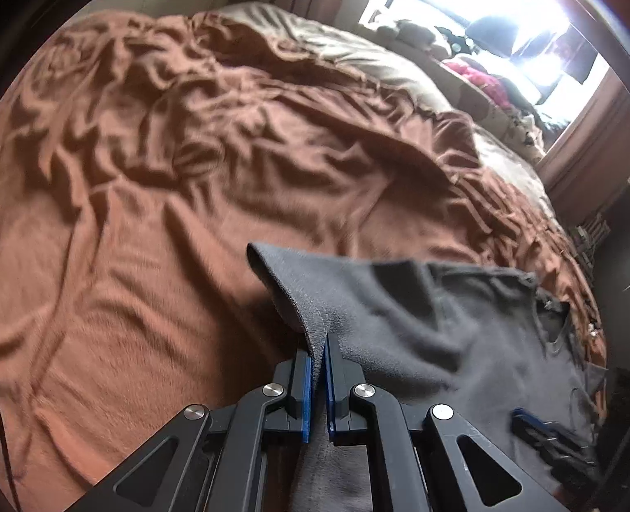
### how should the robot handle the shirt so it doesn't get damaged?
grip gently, don't yank it

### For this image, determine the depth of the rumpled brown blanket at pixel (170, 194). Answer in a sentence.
Measured from the camera, the rumpled brown blanket at pixel (170, 194) is 20.0 cm away.

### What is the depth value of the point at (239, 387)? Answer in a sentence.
The estimated depth of the point at (239, 387) from the camera is 13.4 cm.

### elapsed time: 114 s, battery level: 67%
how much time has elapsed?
114 s have elapsed.

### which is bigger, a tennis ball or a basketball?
a basketball

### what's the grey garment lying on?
a wrinkled brownish-orange cover

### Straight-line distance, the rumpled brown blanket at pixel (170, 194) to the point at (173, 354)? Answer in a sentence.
The distance separating the rumpled brown blanket at pixel (170, 194) and the point at (173, 354) is roughly 14.3 cm.

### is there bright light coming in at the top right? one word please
yes

